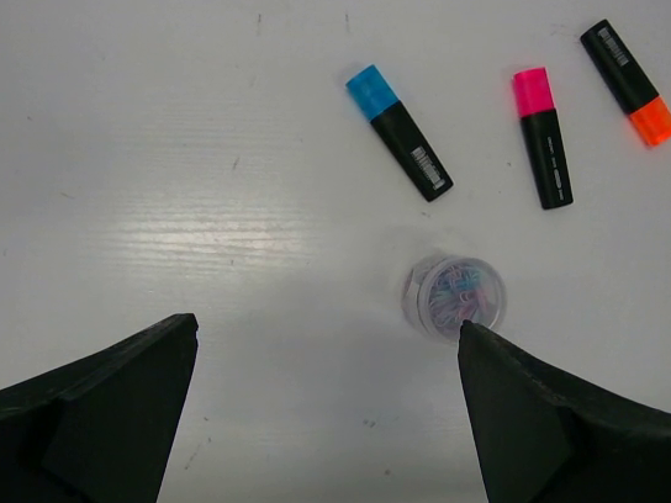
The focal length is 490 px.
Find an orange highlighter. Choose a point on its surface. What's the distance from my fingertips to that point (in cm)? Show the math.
Where the fingertips would meet: at (324, 328), depth: about 14.9 cm
Orange highlighter: at (628, 81), depth: about 37.0 cm
Ahead = object depth - fingertip depth = 37.0 - 14.9 = 22.1 cm
Right of the fingertips: about 22.5 cm
Down from the fingertips: about -16.5 cm
Straight-line distance = sqrt(ahead^2 + right^2 + down^2) = sqrt(22.1^2 + 22.5^2 + (-16.5)^2) = 35.6 cm
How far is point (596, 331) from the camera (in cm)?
38.2
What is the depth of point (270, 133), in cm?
34.9
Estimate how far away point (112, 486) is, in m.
0.098
